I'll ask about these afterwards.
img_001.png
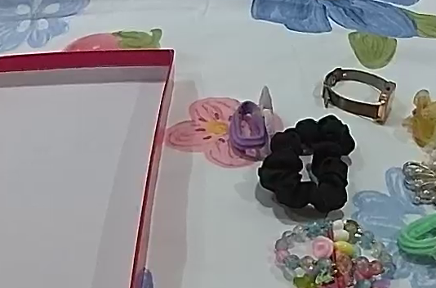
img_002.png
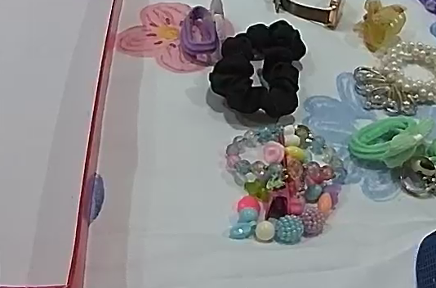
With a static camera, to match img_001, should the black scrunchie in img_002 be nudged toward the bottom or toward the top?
Toward the bottom
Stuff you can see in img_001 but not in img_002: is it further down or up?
Up
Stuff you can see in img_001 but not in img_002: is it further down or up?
Up
